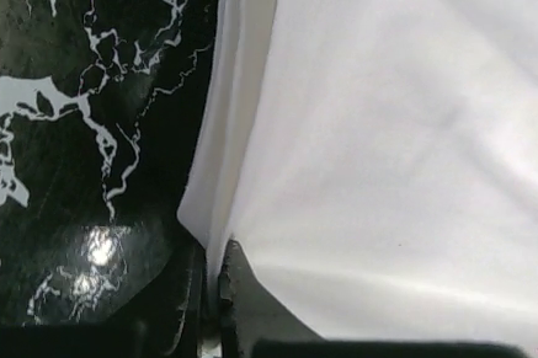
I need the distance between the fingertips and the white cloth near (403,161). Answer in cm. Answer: Around 8.8 cm, I'd say.
